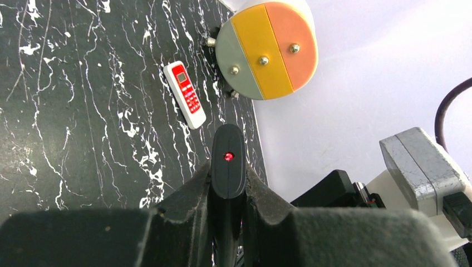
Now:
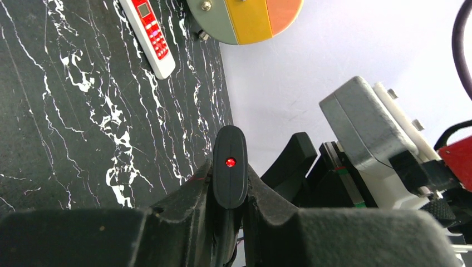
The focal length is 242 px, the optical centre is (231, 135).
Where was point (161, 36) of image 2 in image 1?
[195, 95]
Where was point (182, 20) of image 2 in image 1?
[215, 82]
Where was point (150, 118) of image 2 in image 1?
[181, 160]
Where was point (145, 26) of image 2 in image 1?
[181, 89]
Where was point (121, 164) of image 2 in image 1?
[153, 196]
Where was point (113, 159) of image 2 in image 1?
[147, 190]
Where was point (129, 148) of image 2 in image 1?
[161, 183]
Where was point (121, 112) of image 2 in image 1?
[157, 154]
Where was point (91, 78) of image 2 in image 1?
[137, 127]
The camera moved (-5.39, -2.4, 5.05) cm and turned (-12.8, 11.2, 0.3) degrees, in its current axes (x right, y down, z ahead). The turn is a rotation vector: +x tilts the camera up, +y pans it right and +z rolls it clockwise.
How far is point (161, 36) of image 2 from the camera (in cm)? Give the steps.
In image 1: (195, 95)
Lens distortion: small
Corrected for the turn = (195, 95) rotated by (12.8, -11.2, -0.3) degrees = (140, 33)
Parallax in x = 140 - 161 = -21 px
Pixels from centre = 140 - 231 = -91 px
Depth = (focal length * move right - pixels from centre * move ahead) / parallax = (242 * (-5.39) - (-91) * 5.05) / (-21) = (-1304.38 - (-459.55)) / (-21) = -844.83 / (-21) = 40.2 cm
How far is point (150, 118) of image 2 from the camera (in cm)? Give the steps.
In image 1: (181, 160)
Lens distortion: small
Corrected for the turn = (181, 160) rotated by (12.8, -11.2, -0.3) degrees = (129, 106)
Parallax in x = 129 - 150 = -21 px
Pixels from centre = 129 - 231 = -102 px
Depth = (focal length * move right - pixels from centre * move ahead) / parallax = (242 * (-5.39) - (-102) * 5.05) / (-21) = (-1304.38 - (-515.1)) / (-21) = -789.28 / (-21) = 37.6 cm
